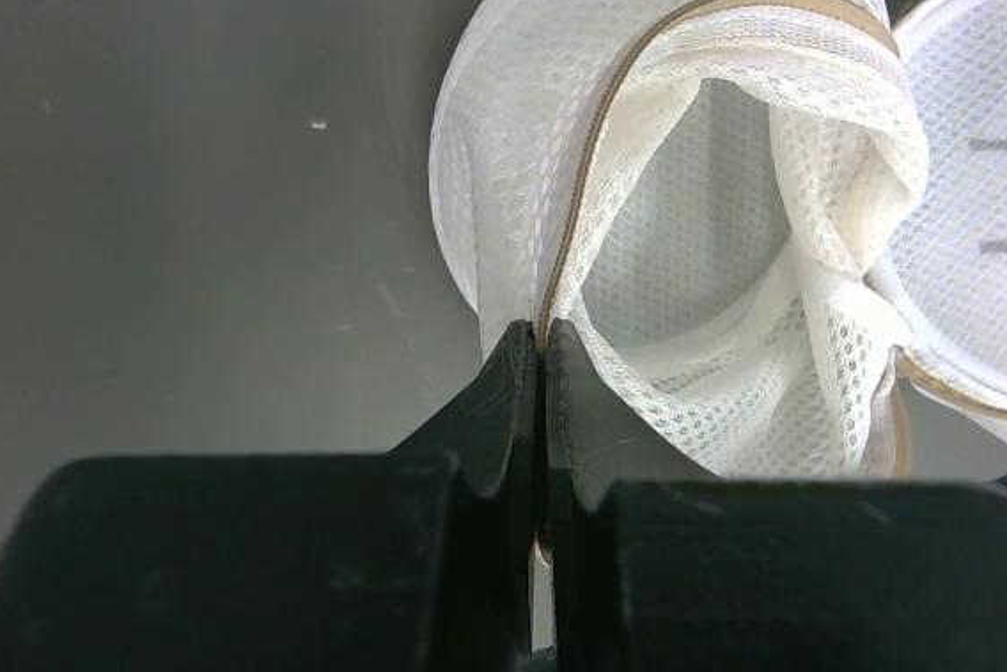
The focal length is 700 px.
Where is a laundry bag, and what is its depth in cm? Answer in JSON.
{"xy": [715, 66], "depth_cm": 14.9}
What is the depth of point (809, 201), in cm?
19.4
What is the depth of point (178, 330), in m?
0.206
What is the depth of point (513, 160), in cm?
14.1
